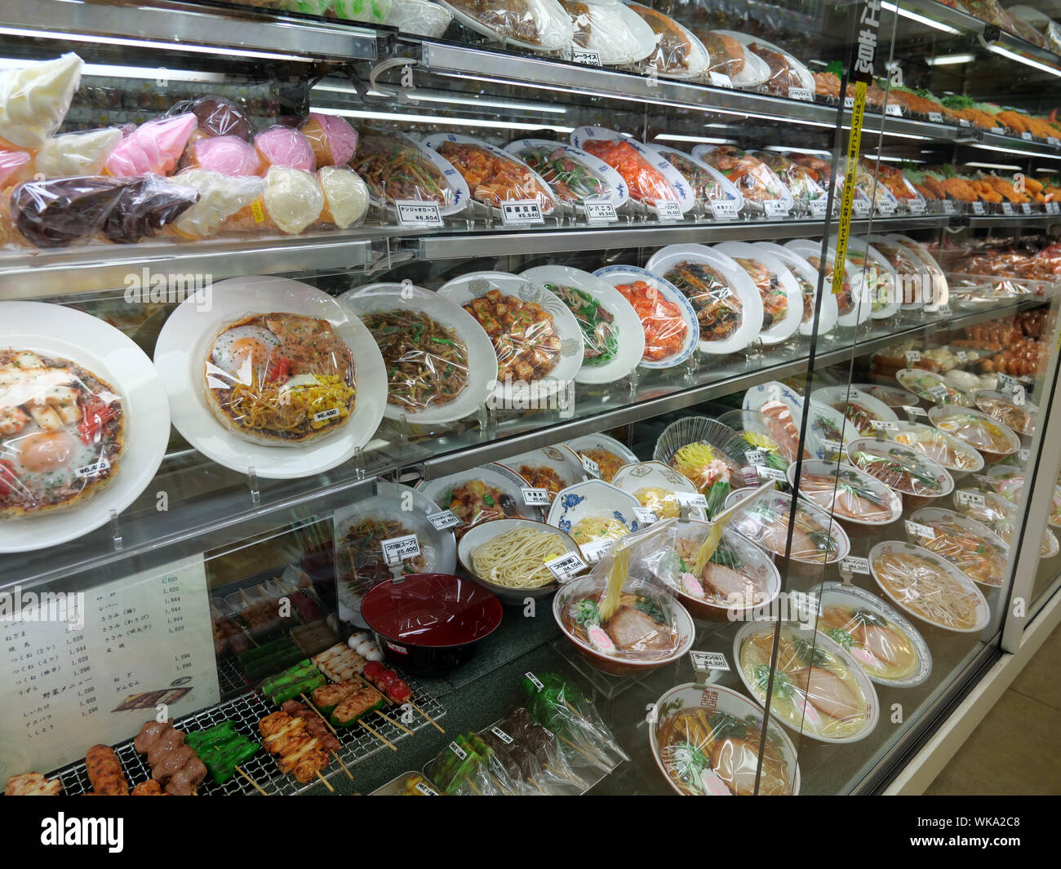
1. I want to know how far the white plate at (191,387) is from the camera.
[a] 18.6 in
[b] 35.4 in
b
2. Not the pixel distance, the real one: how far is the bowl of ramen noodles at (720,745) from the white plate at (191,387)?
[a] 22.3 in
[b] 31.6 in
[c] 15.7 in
b
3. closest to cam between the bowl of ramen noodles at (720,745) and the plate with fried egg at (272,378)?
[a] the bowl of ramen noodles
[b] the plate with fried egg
b
